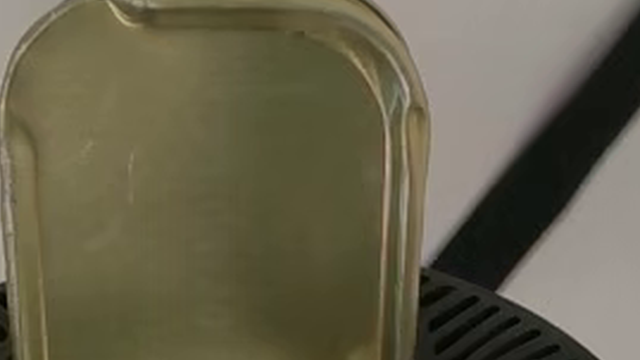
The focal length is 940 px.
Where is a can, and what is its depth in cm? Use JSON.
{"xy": [212, 156], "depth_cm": 10.0}
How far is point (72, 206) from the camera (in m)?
0.101
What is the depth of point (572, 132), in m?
0.297
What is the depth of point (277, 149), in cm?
10.0
